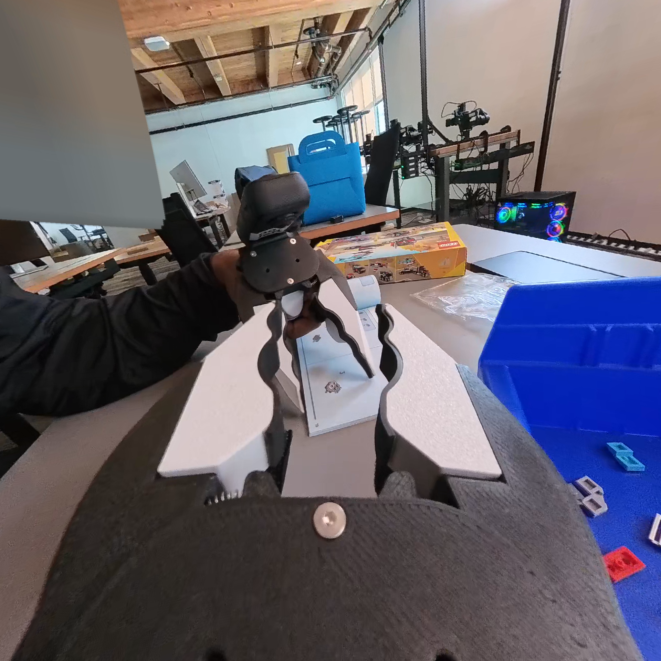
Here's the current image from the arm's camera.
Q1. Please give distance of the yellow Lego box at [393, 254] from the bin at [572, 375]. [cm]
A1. roughly 32 cm

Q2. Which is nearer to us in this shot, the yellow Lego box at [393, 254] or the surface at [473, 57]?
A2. the yellow Lego box at [393, 254]

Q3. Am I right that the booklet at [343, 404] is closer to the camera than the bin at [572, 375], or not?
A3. no

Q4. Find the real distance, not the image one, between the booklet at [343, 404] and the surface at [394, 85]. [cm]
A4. roughly 524 cm

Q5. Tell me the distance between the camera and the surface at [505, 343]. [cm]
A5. roughly 18 cm

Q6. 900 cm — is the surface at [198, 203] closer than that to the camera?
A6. yes

